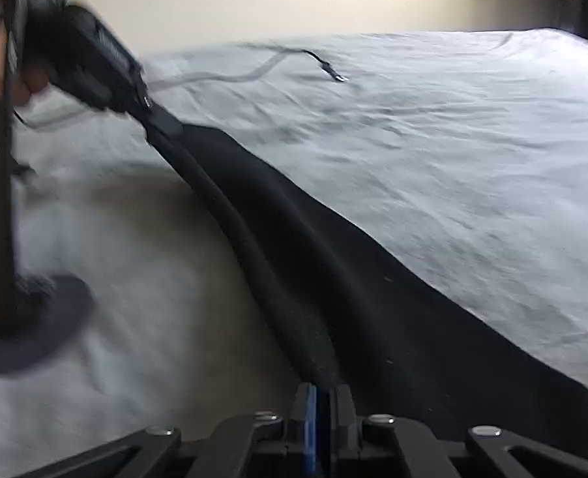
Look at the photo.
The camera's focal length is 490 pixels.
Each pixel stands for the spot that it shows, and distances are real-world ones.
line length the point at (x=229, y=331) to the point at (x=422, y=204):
17.9 centimeters
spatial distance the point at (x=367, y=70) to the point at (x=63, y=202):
54.7 centimeters
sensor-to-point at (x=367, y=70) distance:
75.4 centimeters
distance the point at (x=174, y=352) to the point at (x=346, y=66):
66.3 centimeters
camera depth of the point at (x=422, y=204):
34.4 centimeters
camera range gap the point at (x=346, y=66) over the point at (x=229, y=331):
53.5 centimeters
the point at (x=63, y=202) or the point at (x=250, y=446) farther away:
the point at (x=63, y=202)
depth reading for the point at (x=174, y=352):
22.6 centimeters
